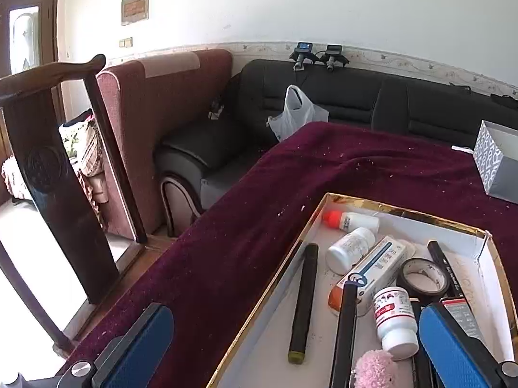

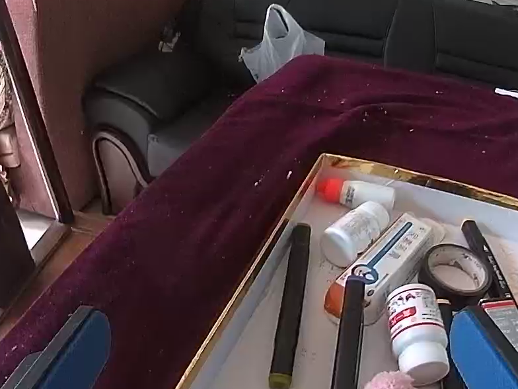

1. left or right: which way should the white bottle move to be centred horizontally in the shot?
left
